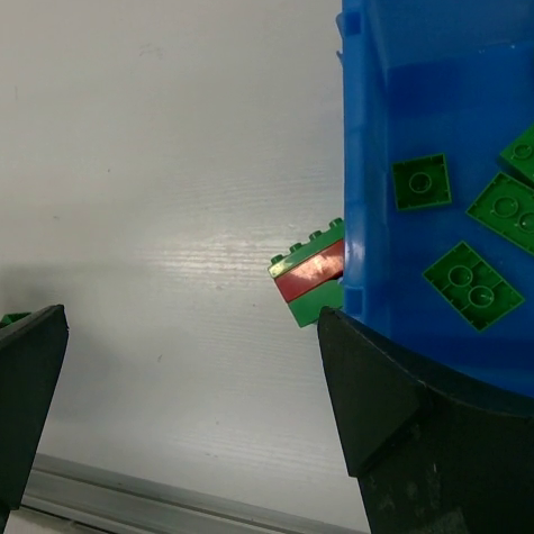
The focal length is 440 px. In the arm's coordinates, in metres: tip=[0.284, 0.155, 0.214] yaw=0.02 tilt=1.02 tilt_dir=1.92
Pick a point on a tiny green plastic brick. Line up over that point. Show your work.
Tiny green plastic brick: at (479, 292)
Going straight down, the gripper lands at: (327, 302)
Error right in the image ~ 0.095 m
Error up in the image ~ 0.008 m
Image right, in the arm's axes = (cos(yaw), sin(yaw)) = (cos(0.02), sin(0.02)) = (1.000, 0.020)
Image up, in the arm's axes = (-sin(yaw), cos(yaw)) = (-0.020, 1.000)
Move = error right * image right + error up * image up = 0.095 * (1.000, 0.020) + 0.008 * (-0.020, 1.000) = (0.095, 0.010) m
New position = tip + move = (0.284, 0.155) + (0.095, 0.010) = (0.379, 0.165) m
Distance to move = sqrt(0.095**2 + 0.010**2) = 0.096 m
Lined up to begin with (within 0.02 m)? 0.096 >= 0.02, so no
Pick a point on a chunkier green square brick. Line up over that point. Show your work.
Chunkier green square brick: at (531, 156)
Going straight down, the gripper lands at: (327, 302)
Error right in the image ~ 0.123 m
Error up in the image ~ 0.087 m
Image right, in the arm's axes = (cos(yaw), sin(yaw)) = (cos(0.02), sin(0.02)) = (1.000, 0.020)
Image up, in the arm's axes = (-sin(yaw), cos(yaw)) = (-0.020, 1.000)
Move = error right * image right + error up * image up = 0.123 * (1.000, 0.020) + 0.087 * (-0.020, 1.000) = (0.121, 0.089) m
New position = tip + move = (0.284, 0.155) + (0.121, 0.089) = (0.405, 0.244) m
Distance to move = sqrt(0.121**2 + 0.089**2) = 0.150 m
Lined up to begin with (within 0.02 m)? 0.150 >= 0.02, so no
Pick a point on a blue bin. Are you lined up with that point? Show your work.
Blue bin: at (441, 79)
Going straight down, the gripper lands at: (327, 302)
Error right in the image ~ 0.079 m
Error up in the image ~ 0.148 m
Image right, in the arm's axes = (cos(yaw), sin(yaw)) = (cos(0.02), sin(0.02)) = (1.000, 0.020)
Image up, in the arm's axes = (-sin(yaw), cos(yaw)) = (-0.020, 1.000)
Move = error right * image right + error up * image up = 0.079 * (1.000, 0.020) + 0.148 * (-0.020, 1.000) = (0.076, 0.150) m
New position = tip + move = (0.284, 0.155) + (0.076, 0.150) = (0.360, 0.305) m
Distance to move = sqrt(0.076**2 + 0.150**2) = 0.168 m
Lined up (within 0.02 m)? 0.168 >= 0.02, so no
